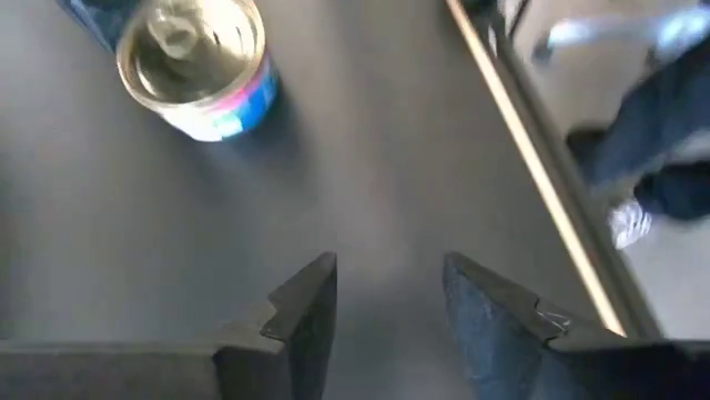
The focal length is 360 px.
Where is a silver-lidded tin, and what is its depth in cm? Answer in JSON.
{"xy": [195, 68], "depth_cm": 21.4}
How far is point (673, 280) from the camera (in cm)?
82.4
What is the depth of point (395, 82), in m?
0.242
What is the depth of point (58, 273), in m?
0.222
